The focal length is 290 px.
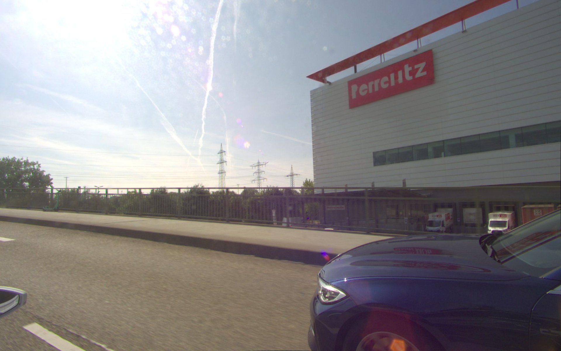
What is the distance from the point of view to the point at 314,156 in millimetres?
59024

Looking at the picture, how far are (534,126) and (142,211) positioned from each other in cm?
4394

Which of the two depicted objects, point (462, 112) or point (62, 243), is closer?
point (62, 243)

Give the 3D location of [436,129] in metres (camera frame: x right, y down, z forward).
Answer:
(23.20, -7.37, 42.74)

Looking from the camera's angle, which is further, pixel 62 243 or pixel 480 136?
pixel 480 136

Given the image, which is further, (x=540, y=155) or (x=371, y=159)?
(x=371, y=159)

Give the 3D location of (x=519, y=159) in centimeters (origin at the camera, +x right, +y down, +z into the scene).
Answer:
(2979, -250, 3584)

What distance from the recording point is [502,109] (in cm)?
3728

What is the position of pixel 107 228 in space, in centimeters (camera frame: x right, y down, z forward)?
(-526, 139, 871)

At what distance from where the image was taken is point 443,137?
138 ft

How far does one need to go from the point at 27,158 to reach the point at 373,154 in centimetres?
8709

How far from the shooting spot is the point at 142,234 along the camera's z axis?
310 inches

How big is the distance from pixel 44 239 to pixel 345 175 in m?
49.6

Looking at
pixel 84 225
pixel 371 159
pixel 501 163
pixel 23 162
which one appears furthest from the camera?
pixel 23 162

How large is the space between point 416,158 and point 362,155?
9.26 metres

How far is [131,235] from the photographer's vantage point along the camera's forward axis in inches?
319

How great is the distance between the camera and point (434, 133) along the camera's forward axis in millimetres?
42965

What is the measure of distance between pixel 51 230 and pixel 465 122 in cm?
4630

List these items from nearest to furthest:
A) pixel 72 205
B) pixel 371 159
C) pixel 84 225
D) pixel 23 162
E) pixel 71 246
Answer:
pixel 71 246 < pixel 84 225 < pixel 72 205 < pixel 371 159 < pixel 23 162

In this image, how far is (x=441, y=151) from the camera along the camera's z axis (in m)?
42.4

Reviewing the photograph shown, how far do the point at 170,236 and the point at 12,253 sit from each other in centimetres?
323

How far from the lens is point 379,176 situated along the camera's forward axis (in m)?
48.8

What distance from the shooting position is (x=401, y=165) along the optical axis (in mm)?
46245
